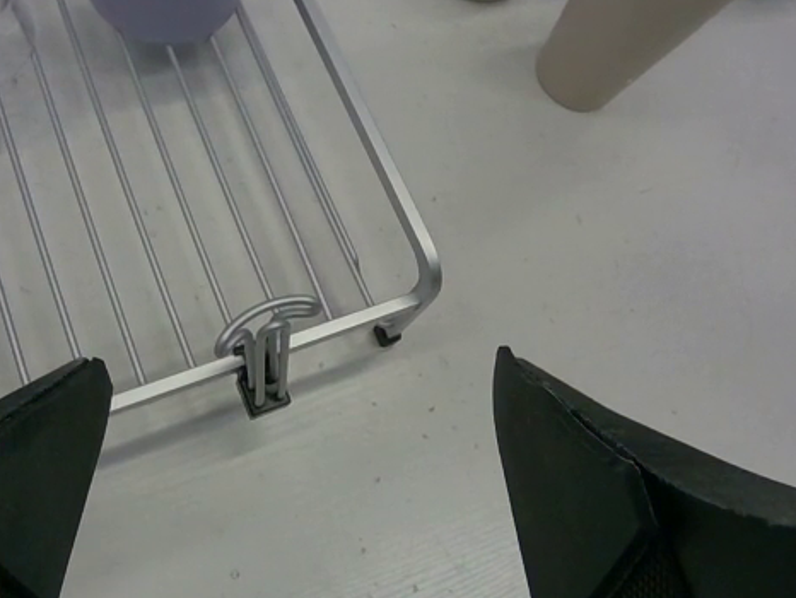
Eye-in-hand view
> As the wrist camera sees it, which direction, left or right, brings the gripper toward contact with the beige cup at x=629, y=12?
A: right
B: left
A: right
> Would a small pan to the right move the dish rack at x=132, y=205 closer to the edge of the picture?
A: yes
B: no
A: yes
